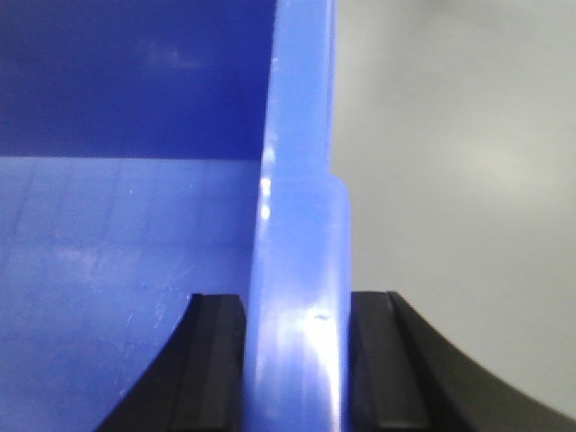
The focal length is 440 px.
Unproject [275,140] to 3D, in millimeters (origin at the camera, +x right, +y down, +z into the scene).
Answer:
(-2, -15, 114)

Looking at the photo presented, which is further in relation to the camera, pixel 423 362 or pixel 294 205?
pixel 294 205

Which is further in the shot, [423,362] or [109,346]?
[109,346]

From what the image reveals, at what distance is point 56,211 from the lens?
30.3cm

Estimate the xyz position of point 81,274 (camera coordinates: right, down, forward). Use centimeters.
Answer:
(-12.7, 4.7, 28.0)

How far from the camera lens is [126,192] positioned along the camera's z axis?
30.3 cm

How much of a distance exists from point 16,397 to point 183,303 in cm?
10.8

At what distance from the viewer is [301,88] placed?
0.391ft

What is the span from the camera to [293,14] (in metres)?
0.135

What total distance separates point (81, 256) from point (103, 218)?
0.029 metres

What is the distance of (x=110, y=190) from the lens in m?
0.305

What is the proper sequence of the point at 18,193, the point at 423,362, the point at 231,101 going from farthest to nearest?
the point at 18,193, the point at 231,101, the point at 423,362

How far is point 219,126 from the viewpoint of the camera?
26.2 centimetres

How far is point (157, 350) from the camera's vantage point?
26.0 centimetres

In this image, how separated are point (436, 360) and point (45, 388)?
25.8 cm

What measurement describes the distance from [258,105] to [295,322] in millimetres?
170

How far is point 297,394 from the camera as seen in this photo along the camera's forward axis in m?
0.090

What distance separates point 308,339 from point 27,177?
0.291 meters

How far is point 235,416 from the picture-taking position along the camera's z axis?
0.263ft

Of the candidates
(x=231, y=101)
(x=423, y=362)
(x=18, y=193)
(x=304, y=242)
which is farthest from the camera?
(x=18, y=193)

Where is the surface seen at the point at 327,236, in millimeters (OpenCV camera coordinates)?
(10, 9, 106)

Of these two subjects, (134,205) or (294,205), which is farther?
(134,205)

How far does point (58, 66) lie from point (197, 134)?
80 millimetres
